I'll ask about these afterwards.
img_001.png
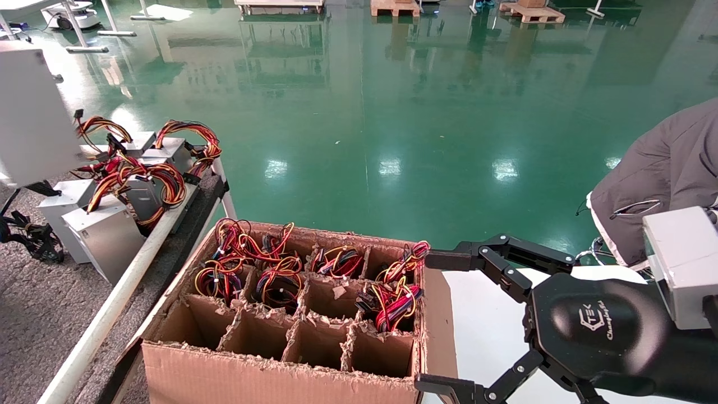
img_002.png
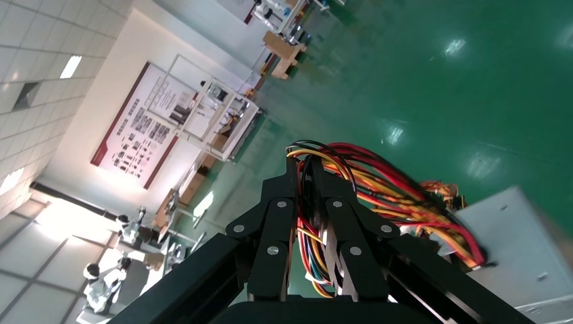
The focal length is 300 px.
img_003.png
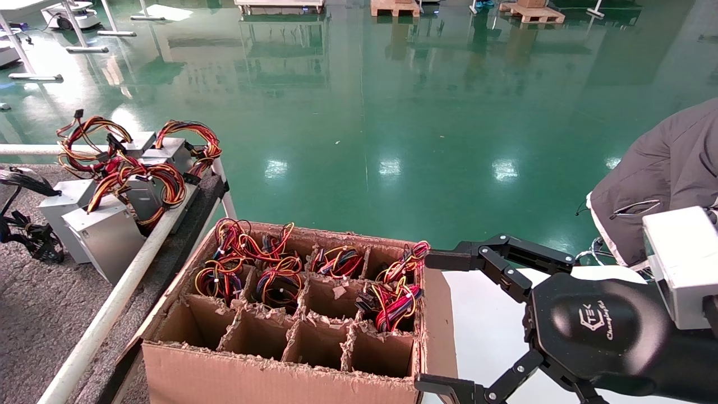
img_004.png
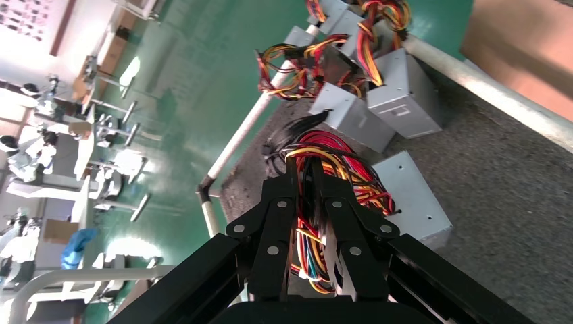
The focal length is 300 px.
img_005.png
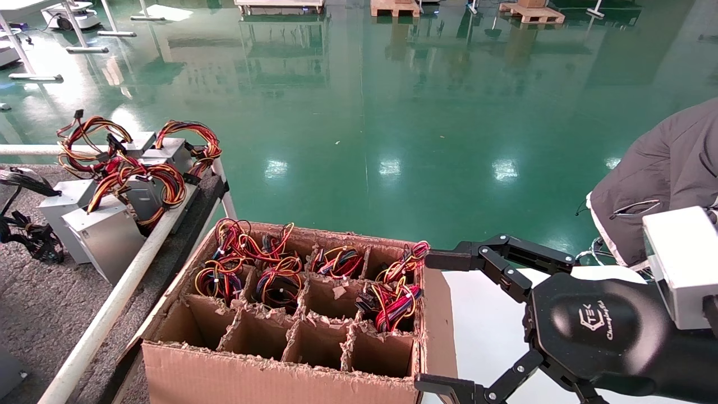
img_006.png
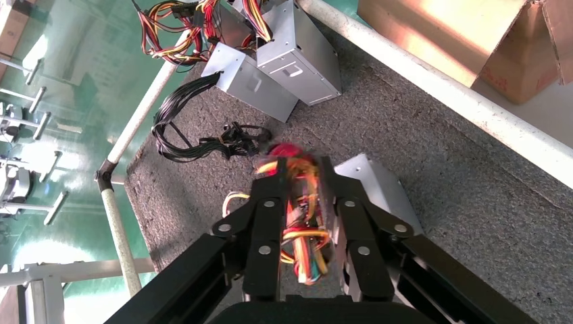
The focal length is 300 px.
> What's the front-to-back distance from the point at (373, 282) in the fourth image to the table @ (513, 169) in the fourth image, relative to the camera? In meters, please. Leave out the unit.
0.35
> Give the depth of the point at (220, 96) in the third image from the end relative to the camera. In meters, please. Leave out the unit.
3.21
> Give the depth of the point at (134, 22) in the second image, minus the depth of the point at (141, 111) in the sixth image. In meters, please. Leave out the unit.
5.69
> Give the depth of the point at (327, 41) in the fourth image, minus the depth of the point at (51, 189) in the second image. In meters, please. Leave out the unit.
-6.37
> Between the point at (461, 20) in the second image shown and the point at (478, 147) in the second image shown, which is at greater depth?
point at (461, 20) in the second image shown
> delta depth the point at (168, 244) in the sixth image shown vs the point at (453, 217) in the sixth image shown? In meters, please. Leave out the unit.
0.34
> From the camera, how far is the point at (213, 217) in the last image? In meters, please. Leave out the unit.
0.63
